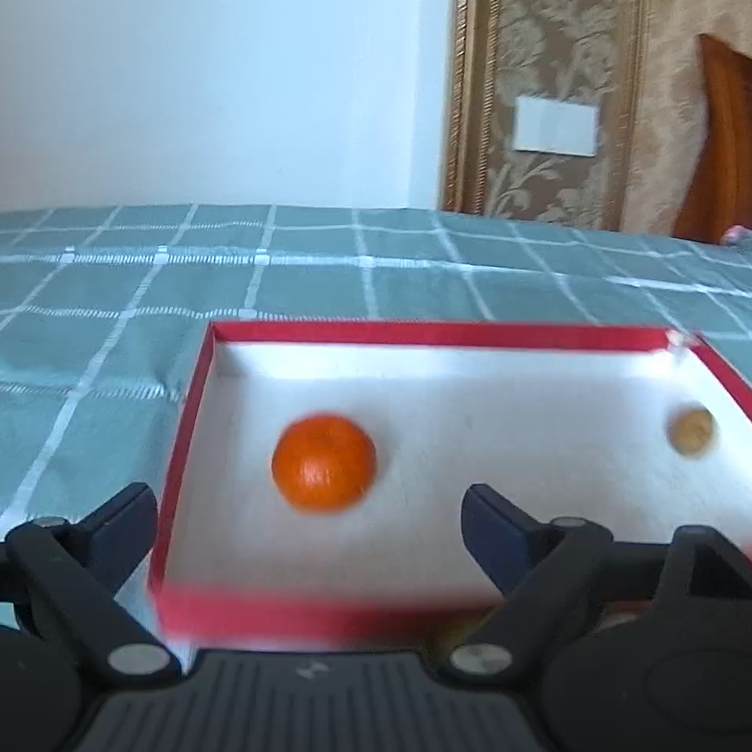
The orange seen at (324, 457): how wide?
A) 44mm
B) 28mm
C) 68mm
A
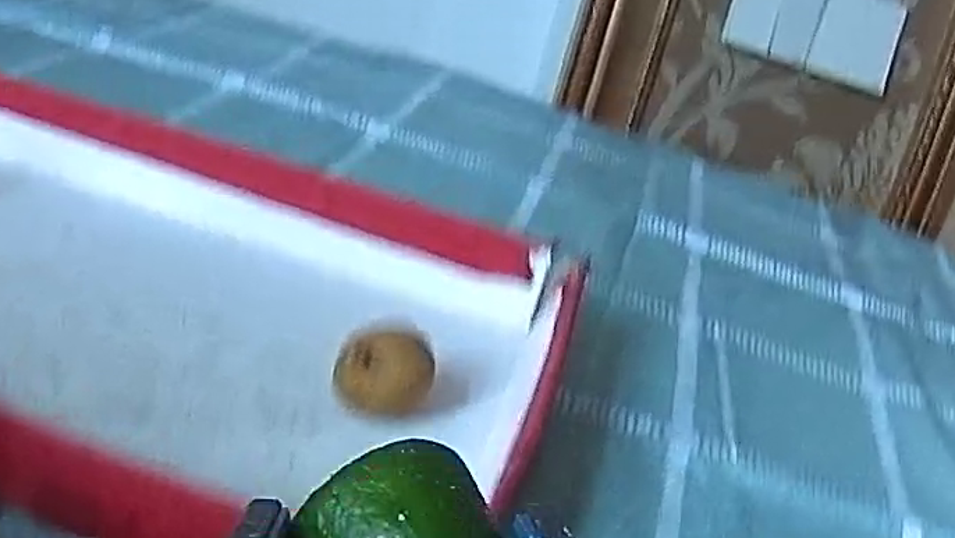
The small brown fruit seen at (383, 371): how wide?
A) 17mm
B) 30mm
B
